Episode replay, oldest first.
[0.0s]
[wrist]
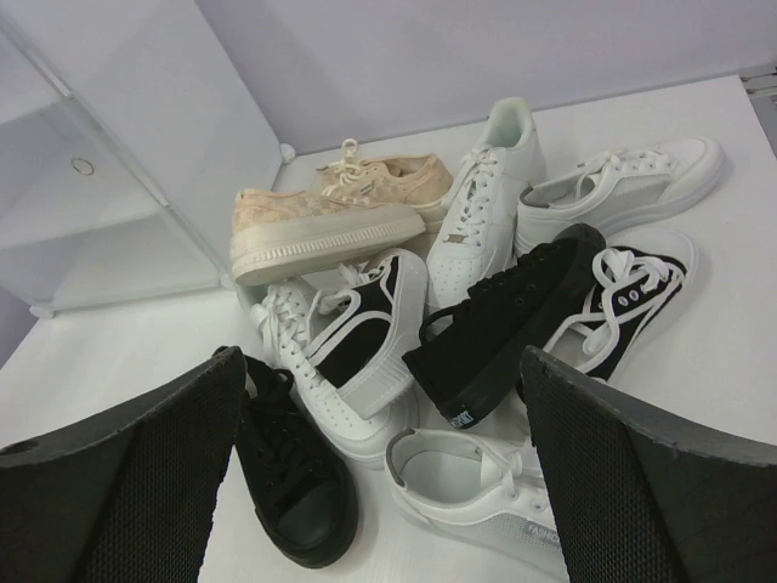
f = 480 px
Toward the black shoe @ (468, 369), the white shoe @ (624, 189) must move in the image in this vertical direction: down.
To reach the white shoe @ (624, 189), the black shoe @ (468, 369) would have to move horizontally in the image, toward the right.
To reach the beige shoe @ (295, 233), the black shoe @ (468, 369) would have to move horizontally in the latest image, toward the left.
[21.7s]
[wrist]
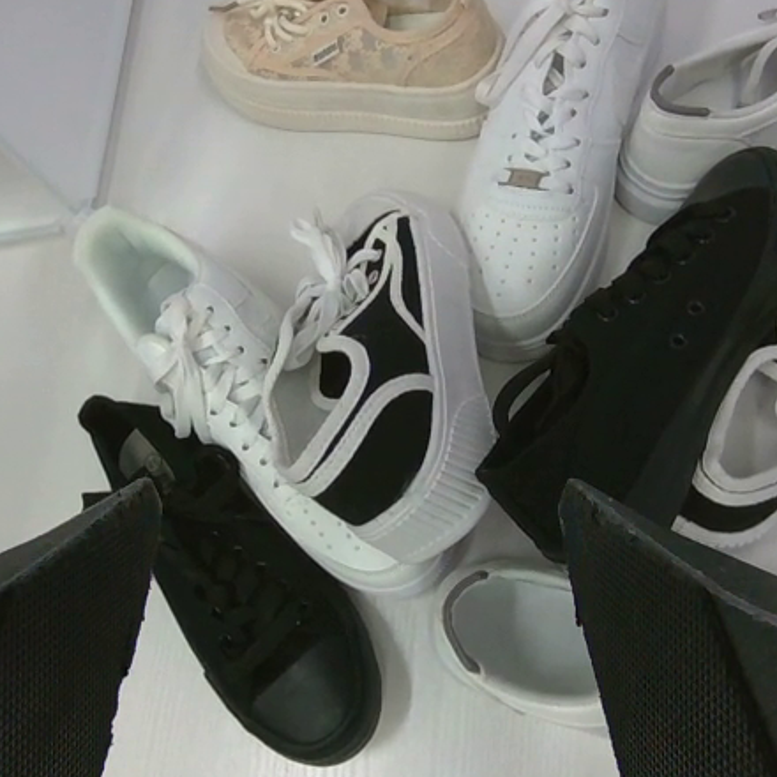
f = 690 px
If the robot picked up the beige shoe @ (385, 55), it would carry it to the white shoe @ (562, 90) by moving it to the right in the frame.
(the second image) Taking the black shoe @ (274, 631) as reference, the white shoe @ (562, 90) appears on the right side in the photo.
